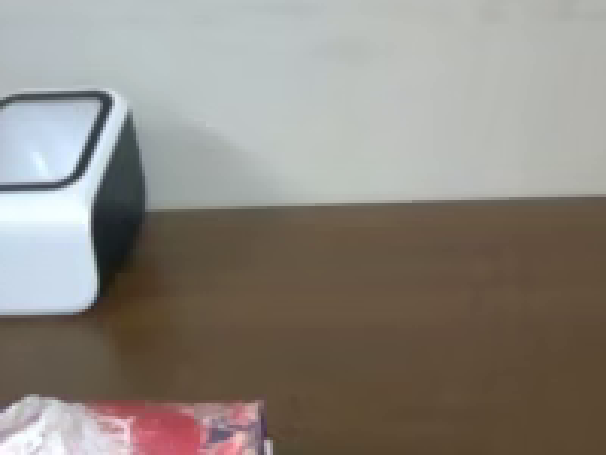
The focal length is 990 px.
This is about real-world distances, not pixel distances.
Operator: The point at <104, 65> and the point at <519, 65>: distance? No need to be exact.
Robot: About 10 in
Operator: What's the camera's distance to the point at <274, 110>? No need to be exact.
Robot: About 25 in
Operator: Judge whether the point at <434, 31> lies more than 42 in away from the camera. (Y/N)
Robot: N
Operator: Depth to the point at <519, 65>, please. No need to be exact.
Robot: About 23 in
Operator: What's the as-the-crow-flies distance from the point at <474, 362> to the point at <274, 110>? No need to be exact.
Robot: About 10 in
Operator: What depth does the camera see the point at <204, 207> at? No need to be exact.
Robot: About 26 in
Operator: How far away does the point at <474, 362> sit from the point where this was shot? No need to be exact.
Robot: About 18 in
